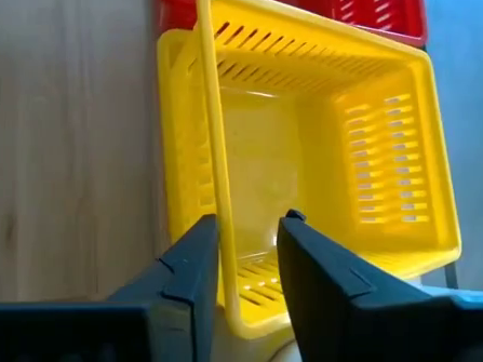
Operator: How far does the hand need to go straight ahead to be even with the yellow basket near (300, 109), in centimeters? Leave out the unit.
Robot: 18.2
Operator: How far left or right should I steer the arm to line up with the yellow basket near (300, 109), in centimeters?
Robot: right by 5.6
Operator: Teleop check — nudging the hand 10 centimetres forward, would it still be short of the red basket near (373, 0)? Answer yes or no.
Robot: Yes.
Operator: what's the side-to-side gap from the fingers to the red basket near (373, 0)
(Unit: centimeters)
Robot: right by 12.1
